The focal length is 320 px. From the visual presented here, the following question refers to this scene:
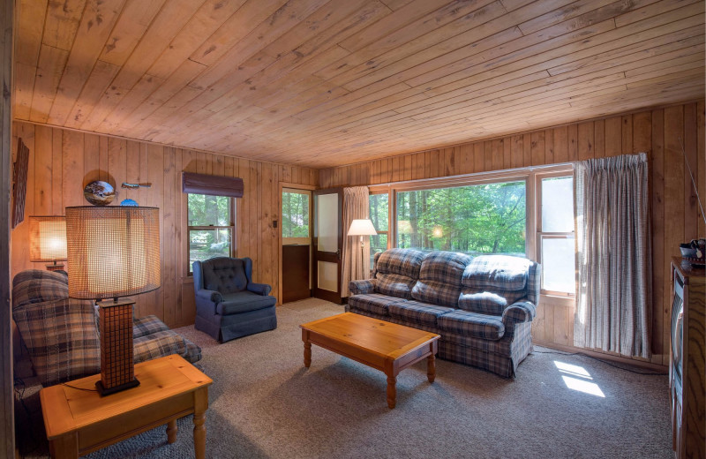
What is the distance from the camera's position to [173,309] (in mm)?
4402

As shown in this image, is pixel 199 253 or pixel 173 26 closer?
pixel 173 26

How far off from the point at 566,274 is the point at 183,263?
4829 mm

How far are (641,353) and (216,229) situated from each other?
529 cm

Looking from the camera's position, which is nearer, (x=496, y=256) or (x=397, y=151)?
(x=496, y=256)

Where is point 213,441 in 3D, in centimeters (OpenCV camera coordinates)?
(-88, 134, 204)

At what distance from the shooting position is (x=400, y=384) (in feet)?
9.21

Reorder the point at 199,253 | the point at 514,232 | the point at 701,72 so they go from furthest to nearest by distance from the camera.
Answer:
1. the point at 199,253
2. the point at 514,232
3. the point at 701,72

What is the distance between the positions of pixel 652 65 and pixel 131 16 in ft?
10.7

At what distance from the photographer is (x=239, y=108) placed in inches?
118

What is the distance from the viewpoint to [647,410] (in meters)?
2.41

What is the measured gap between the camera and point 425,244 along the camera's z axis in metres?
4.82

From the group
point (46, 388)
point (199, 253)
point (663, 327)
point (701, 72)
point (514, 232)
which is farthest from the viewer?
point (199, 253)

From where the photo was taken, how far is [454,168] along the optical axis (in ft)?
14.6

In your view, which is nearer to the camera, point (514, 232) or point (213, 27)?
point (213, 27)

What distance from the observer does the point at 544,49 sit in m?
2.01

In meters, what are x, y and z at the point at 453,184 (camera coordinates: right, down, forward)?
(1.39, -0.63, 4.48)

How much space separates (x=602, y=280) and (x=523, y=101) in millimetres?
1957

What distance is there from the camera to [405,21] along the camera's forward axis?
5.67ft

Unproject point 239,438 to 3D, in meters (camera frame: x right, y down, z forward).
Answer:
(-0.73, 1.34, 2.08)

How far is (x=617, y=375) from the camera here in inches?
117

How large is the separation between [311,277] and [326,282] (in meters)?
0.35

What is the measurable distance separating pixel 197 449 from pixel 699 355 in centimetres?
239
